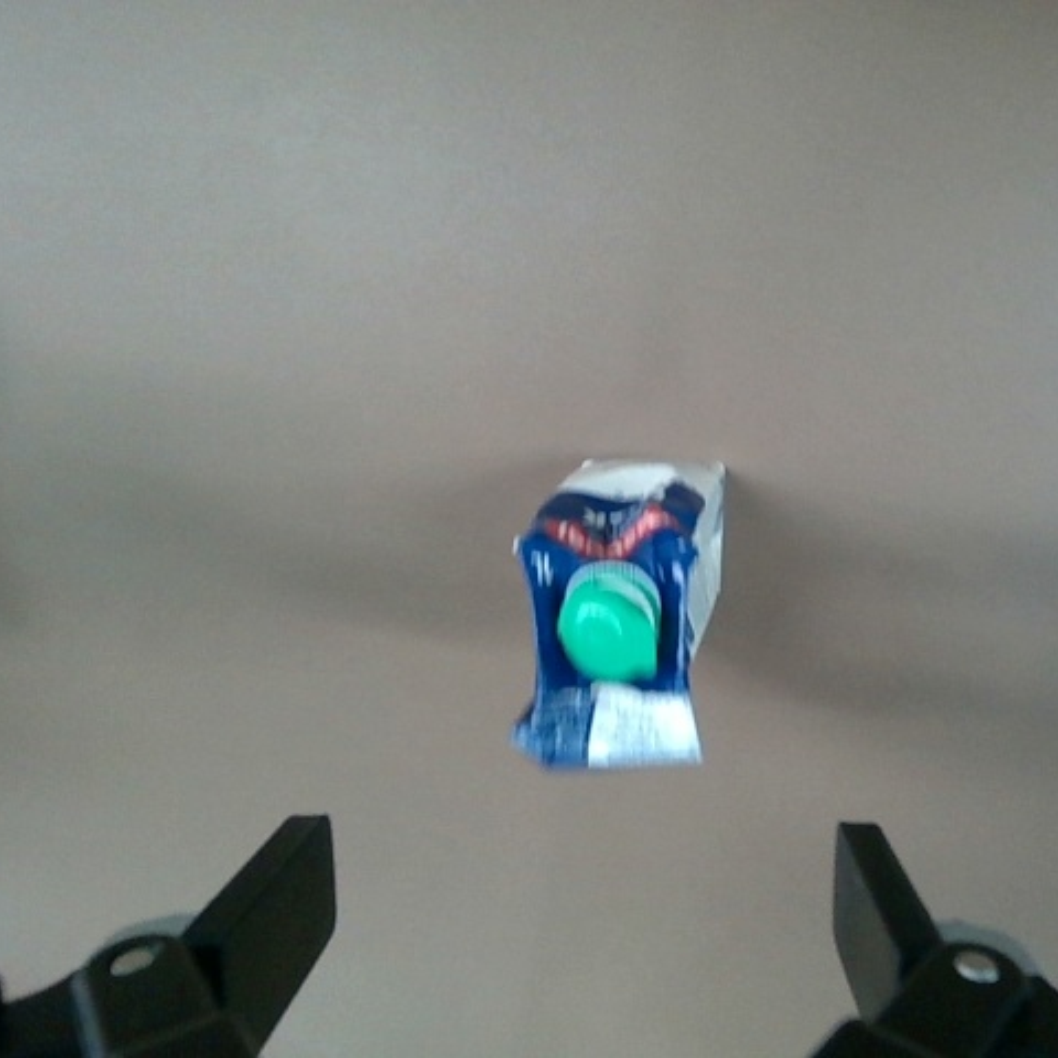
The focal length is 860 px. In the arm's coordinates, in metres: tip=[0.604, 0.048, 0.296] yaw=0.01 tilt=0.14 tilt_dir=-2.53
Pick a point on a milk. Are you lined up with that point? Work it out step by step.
Milk: at (618, 618)
Going straight down, the gripper lands at: (648, 661)
Gap right in the image ≈ -0.009 m
Gap up in the image ≈ 0.014 m
Image right, in the arm's axes = (cos(yaw), sin(yaw)) = (cos(0.01), sin(0.01)) = (1.000, 0.010)
Image up, in the arm's axes = (-sin(yaw), cos(yaw)) = (-0.010, 1.000)
Move = gap right · image right + gap up · image up = -0.009 · (1.000, 0.010) + 0.014 · (-0.010, 1.000) = (-0.009, 0.014) m
Goal = tip + move = (0.604, 0.048) + (-0.009, 0.014) = (0.595, 0.062) m
Length of the move = √((-0.009)² + 0.014²) = 0.017 m
Lined up (within 0.02 m)? 0.017 < 0.02, so yes
